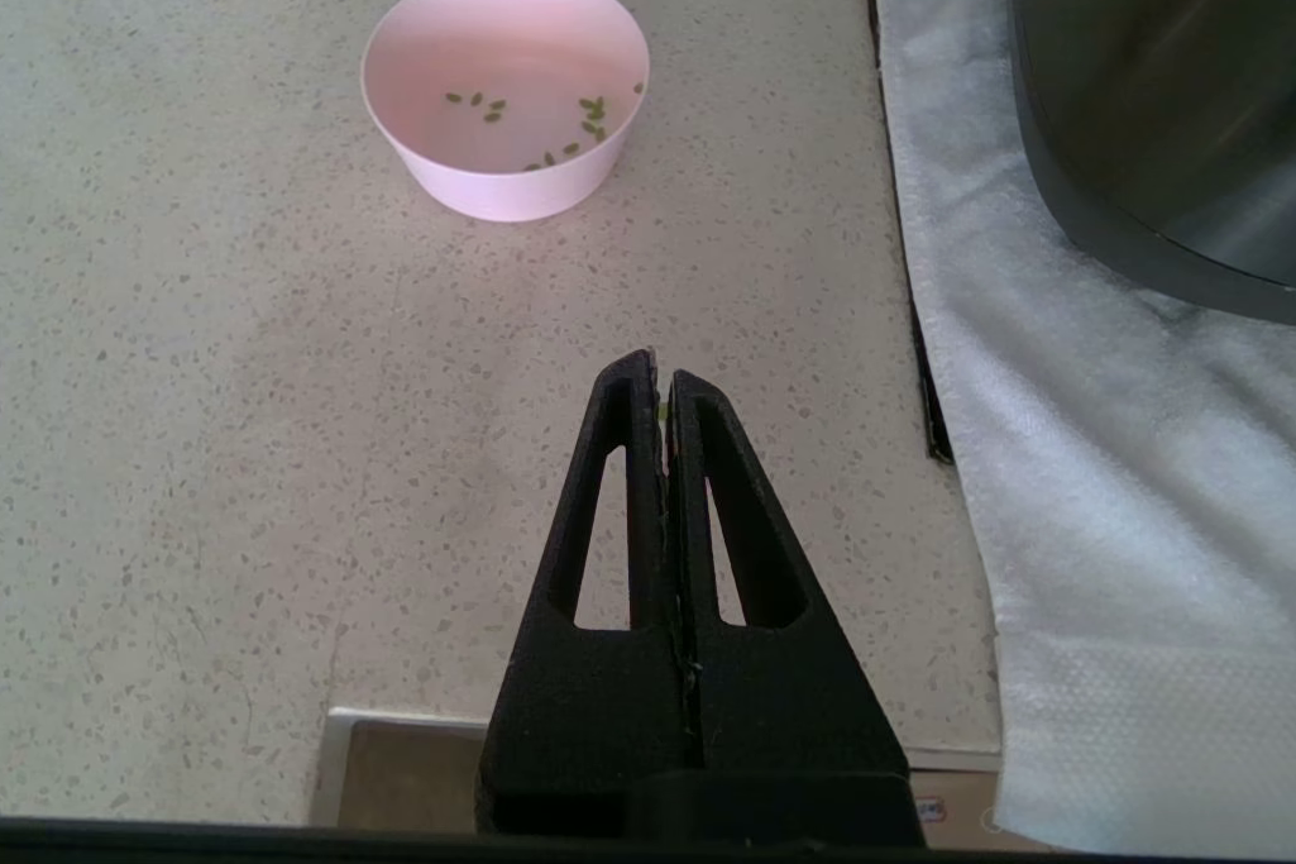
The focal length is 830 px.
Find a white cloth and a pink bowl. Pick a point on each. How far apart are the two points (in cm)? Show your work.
White cloth: at (1127, 486), depth ≈ 30.5 cm
Pink bowl: at (505, 87), depth ≈ 39.5 cm
Offset across the image ≈ 30.0 cm
Depth offset = 39.5 - 30.5 = 9.0 cm
Total distance = sqrt(offset across the image^2 + depth offset^2) = sqrt(30.0^2 + 9.0^2) = 31.3 cm
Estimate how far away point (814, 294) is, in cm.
35.4
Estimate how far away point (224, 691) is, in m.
0.283
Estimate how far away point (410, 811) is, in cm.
26.9
